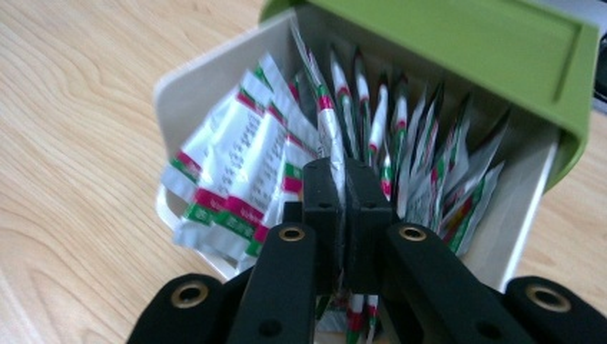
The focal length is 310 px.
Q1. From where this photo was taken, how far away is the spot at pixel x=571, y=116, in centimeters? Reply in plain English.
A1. The range from the camera to the spot at pixel x=571, y=116 is 11.6 centimeters.

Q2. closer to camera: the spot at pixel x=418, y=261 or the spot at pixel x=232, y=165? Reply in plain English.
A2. Of the spot at pixel x=418, y=261 and the spot at pixel x=232, y=165, the lower depth value goes to the spot at pixel x=418, y=261.

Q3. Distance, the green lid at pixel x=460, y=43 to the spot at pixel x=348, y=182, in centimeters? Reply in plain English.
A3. Between the green lid at pixel x=460, y=43 and the spot at pixel x=348, y=182, the distance is 10.3 centimeters.

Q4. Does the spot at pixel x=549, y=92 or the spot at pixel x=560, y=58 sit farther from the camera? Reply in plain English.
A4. Of the pair the spot at pixel x=549, y=92 and the spot at pixel x=560, y=58, the one farther out is the spot at pixel x=560, y=58.

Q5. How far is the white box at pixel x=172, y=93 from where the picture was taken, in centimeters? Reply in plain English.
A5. By my estimate, the white box at pixel x=172, y=93 is 12.7 centimeters from the camera.

